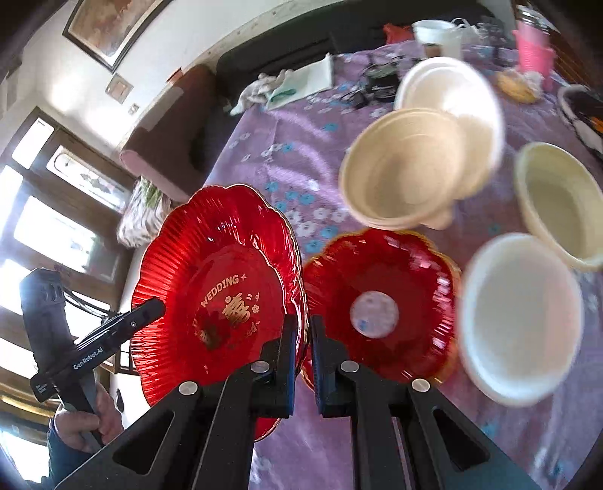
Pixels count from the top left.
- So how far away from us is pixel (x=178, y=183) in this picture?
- ~121.9 centimetres.
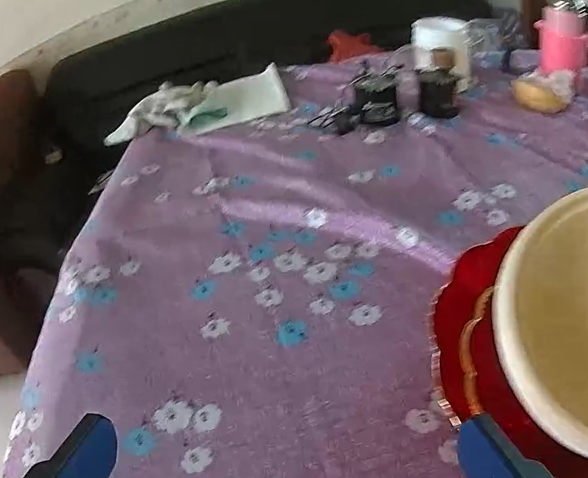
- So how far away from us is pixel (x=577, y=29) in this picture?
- ~46.5 centimetres.
